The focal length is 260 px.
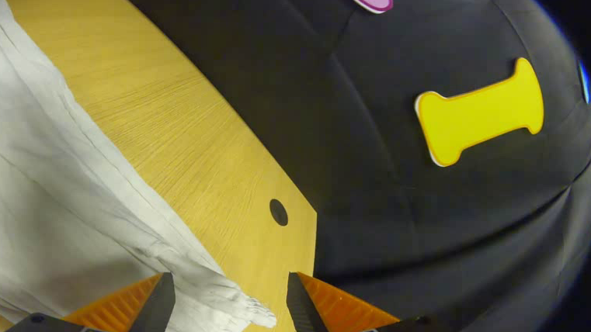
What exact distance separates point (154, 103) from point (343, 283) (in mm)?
585

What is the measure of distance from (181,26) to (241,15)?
0.133m

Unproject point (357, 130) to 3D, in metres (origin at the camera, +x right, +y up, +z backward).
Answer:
(0.124, 0.077, -0.477)

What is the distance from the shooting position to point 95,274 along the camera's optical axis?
12.3cm

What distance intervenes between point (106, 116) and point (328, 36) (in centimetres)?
36.6

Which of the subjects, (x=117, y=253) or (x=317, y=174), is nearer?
(x=117, y=253)

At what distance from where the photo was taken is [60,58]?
0.172 m

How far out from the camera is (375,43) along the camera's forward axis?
0.366m

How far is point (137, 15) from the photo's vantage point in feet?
1.181

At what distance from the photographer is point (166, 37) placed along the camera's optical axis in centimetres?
41.1

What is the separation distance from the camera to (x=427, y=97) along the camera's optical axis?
0.399 metres

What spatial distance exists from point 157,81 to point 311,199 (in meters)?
0.450

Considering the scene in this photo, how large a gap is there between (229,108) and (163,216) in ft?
1.085

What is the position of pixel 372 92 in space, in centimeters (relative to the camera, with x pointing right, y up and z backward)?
(14.6, 14.7, -42.3)

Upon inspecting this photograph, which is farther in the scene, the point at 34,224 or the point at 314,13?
the point at 314,13

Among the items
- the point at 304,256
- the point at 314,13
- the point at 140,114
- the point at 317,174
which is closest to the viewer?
the point at 140,114

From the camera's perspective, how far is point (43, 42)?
0.151 metres

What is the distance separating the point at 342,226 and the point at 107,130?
0.550 metres

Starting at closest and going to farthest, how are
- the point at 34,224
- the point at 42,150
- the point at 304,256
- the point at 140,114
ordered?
1. the point at 34,224
2. the point at 42,150
3. the point at 140,114
4. the point at 304,256

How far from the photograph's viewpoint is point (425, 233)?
0.542 metres

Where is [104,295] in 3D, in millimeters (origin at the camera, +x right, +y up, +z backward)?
(-131, -110, -118)

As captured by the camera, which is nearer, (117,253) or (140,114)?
(117,253)

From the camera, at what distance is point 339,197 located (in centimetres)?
58.5
